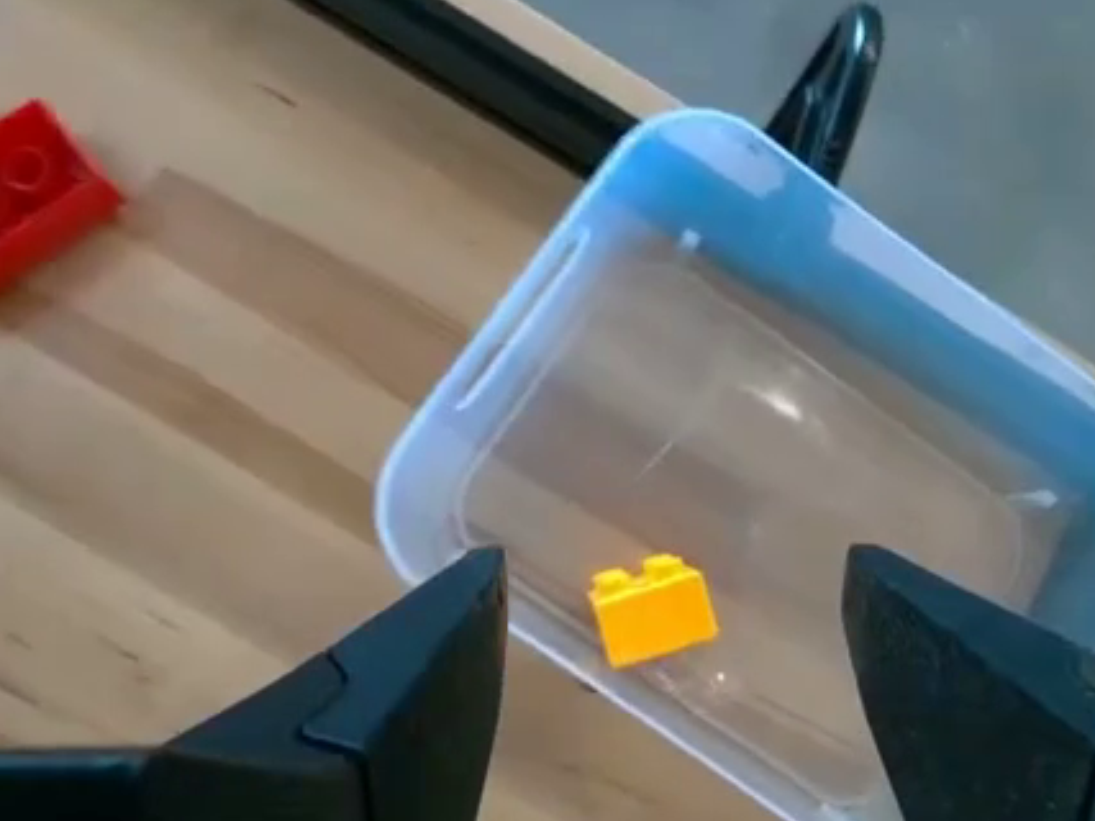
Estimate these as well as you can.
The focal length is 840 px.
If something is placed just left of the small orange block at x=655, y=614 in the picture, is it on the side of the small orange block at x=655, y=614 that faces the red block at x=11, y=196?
yes
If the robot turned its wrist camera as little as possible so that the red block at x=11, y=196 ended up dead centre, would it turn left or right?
left
